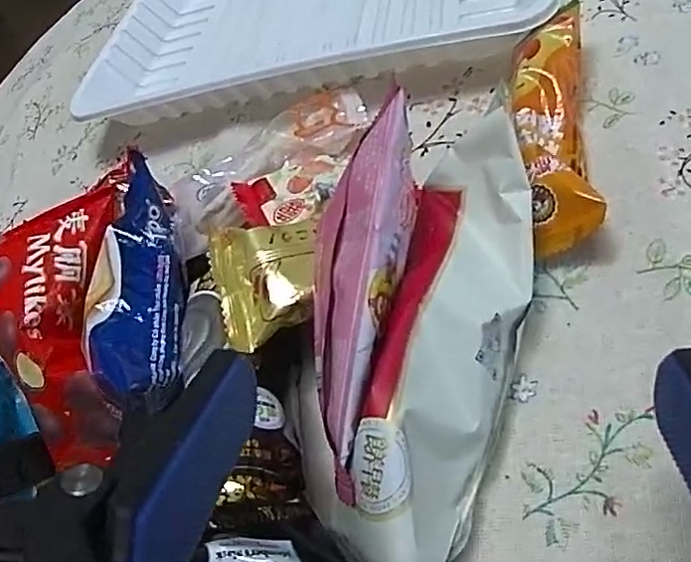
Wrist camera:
Operator: If you stretched a string from the white bag at (x=470, y=300) straight to the dark wrapper at (x=260, y=529), how long would it be? No need to be exact. Tell me briefly.
Robot: Around 3 inches.
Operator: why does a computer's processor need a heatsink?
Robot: It draws heat away from the chip so it doesn't overheat.
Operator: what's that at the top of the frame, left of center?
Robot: a white plastic tray
Operator: Distance from camera to the spot at pixel (x=550, y=400): does it exceed 4.5 inches?
Robot: Yes
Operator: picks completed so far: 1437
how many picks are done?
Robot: 1437 picks
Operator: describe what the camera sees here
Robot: A pile of colorful snack packets and a white plastic tray sit on a floral tablecloth, with dark blue gripper fingers at the edges.
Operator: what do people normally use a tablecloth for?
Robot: covering and protecting a table
